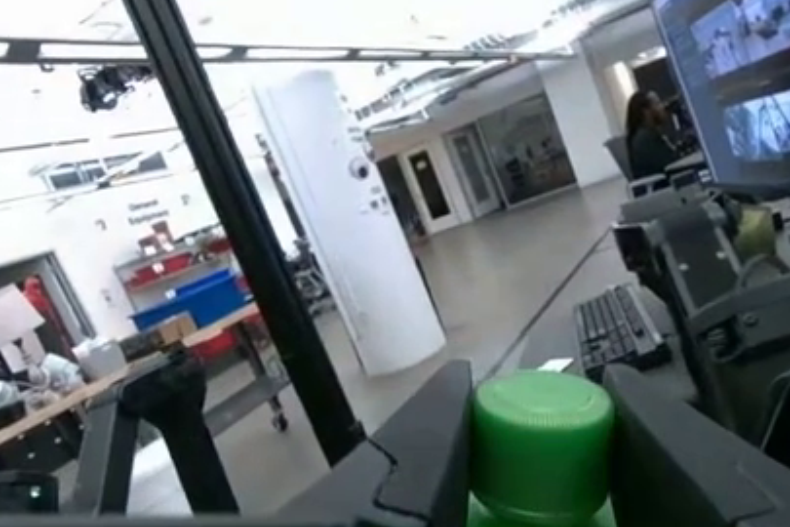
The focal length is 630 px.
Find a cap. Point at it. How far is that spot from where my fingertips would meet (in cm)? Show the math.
Where the fingertips would meet: pixel (539, 388), depth ~ 10.9 cm
Cap: pixel (541, 408), depth ~ 9.0 cm
Forward = object depth - fingertip depth = 9.0 - 10.9 = -1.9 cm
Right of the fingertips ~ -0.2 cm
Down from the fingertips ~ 0.0 cm
Straight-line distance = sqrt(forward**2 + right**2 + down**2) = sqrt((-1.9)**2 + (-0.2)**2 + 0.0**2) = 1.9 cm
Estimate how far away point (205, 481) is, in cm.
75.6
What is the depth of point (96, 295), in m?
4.993
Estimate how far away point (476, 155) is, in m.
6.018
